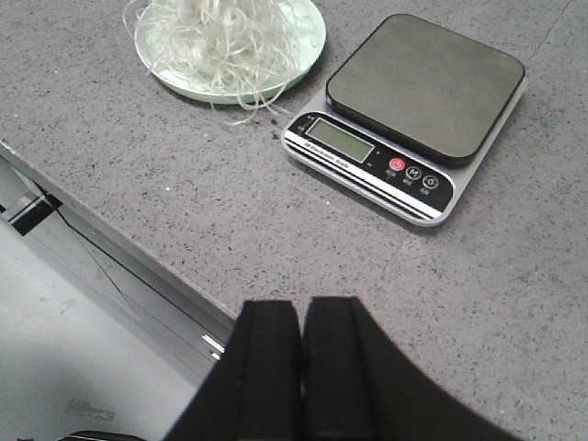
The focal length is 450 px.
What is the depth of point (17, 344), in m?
1.139
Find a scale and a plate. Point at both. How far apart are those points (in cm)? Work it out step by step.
Scale: at (402, 124), depth ≈ 36.3 cm
Plate: at (310, 31), depth ≈ 46.1 cm
Offset in the image plane ≈ 13.2 cm
Depth offset = 46.1 - 36.3 = 9.8 cm
Total distance = sqrt(offset in the image plane^2 + depth offset^2) = sqrt(13.2^2 + 9.8^2) = 16.4 cm
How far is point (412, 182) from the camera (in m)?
0.349
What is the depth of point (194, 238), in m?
0.341
